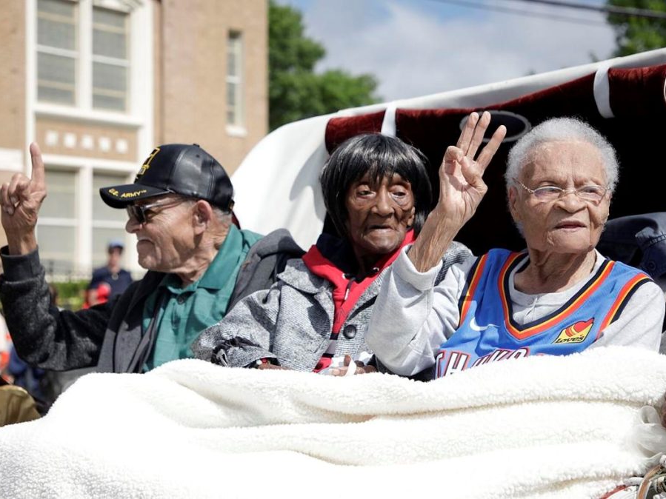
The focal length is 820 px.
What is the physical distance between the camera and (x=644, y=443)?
1455 millimetres

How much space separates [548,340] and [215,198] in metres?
1.40

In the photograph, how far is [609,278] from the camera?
1.87m

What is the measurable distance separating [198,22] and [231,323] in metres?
15.5

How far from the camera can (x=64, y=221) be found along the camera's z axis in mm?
15311

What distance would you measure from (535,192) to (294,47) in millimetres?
32988

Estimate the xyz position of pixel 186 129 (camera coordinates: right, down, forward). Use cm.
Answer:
(-295, -242, 1650)

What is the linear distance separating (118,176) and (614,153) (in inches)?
585

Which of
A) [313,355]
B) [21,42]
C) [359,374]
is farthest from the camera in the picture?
[21,42]

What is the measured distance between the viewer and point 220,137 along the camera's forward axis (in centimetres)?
1729

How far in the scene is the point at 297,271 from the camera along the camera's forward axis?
97.2 inches

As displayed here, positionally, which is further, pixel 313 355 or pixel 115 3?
pixel 115 3

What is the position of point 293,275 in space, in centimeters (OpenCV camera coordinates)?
(-12, 8, 245)

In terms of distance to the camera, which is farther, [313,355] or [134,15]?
[134,15]

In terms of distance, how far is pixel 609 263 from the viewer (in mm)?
1924

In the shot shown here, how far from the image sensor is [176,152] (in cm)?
279

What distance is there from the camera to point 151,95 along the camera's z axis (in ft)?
53.2

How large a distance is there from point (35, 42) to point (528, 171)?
14.6 metres

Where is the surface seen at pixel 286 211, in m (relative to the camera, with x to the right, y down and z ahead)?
(-0.19, -0.15, 3.32)

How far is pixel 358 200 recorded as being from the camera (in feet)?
7.94

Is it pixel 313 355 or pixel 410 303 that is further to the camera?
pixel 313 355

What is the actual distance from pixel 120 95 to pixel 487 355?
49.7ft

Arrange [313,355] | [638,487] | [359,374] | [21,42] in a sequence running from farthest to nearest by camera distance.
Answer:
[21,42] > [313,355] > [359,374] > [638,487]
